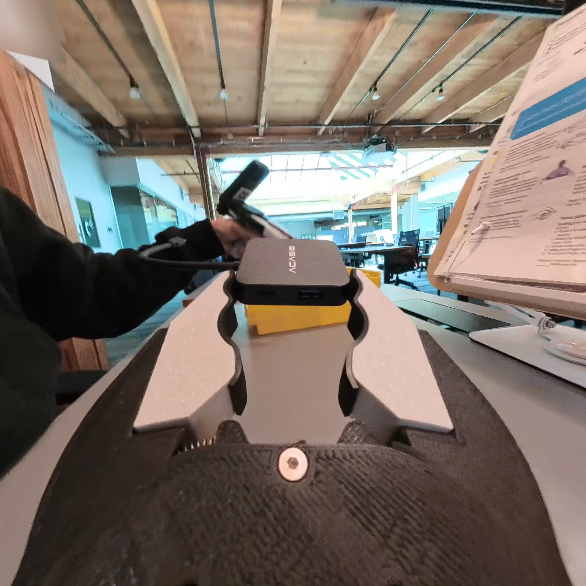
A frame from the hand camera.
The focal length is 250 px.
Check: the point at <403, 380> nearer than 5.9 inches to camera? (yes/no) Yes.
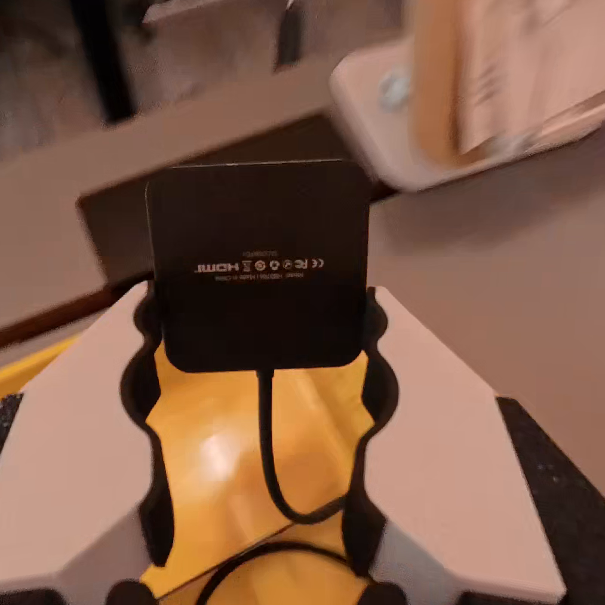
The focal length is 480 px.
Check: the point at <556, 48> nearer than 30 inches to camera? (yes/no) Yes.
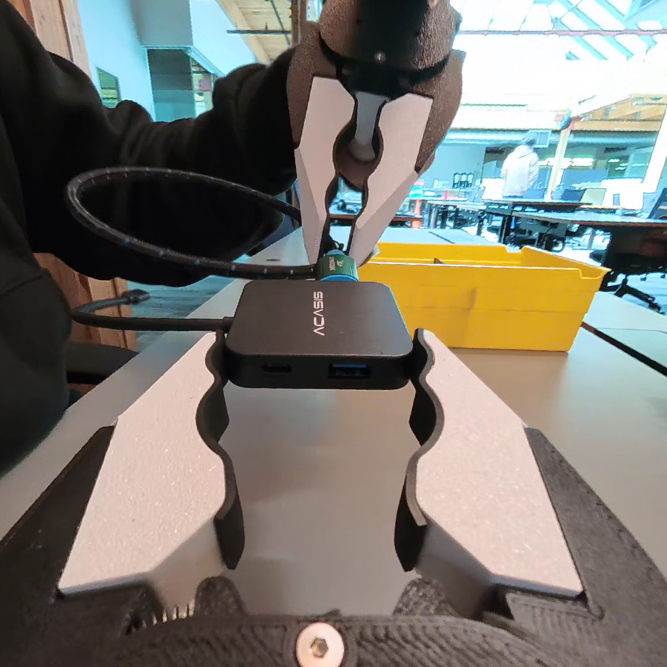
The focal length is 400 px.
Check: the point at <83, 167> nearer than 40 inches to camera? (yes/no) Yes.
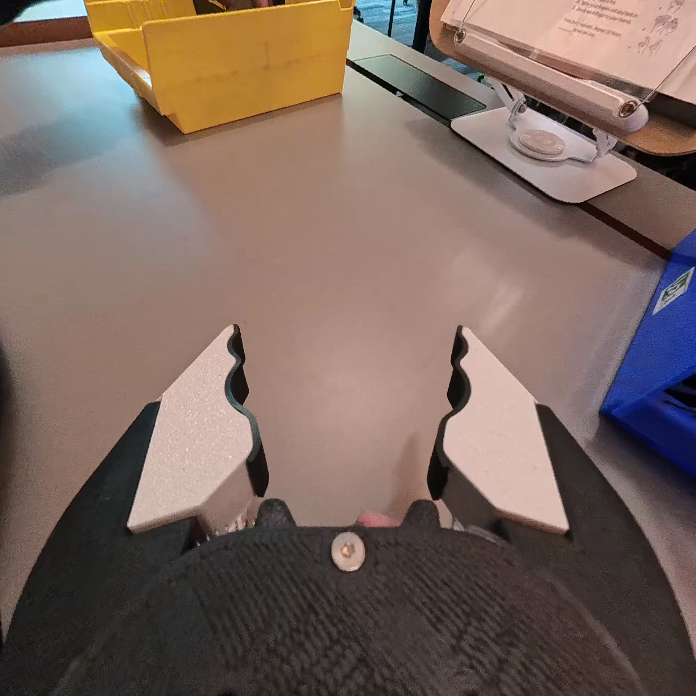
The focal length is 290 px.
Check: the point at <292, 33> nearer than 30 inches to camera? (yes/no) Yes.
